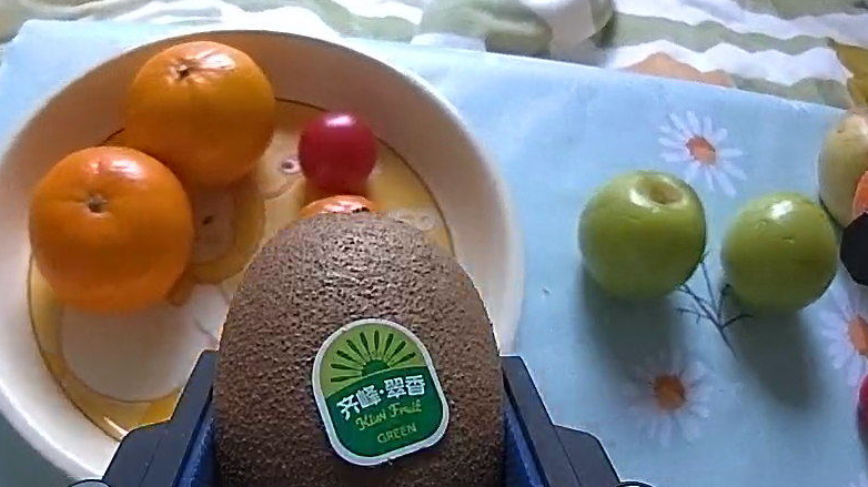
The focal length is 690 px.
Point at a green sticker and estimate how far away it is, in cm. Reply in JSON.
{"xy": [360, 394], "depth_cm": 9.2}
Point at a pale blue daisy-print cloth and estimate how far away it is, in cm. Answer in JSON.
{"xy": [750, 460], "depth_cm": 23.0}
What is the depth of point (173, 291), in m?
0.241
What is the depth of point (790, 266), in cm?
23.9
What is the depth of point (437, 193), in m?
0.273
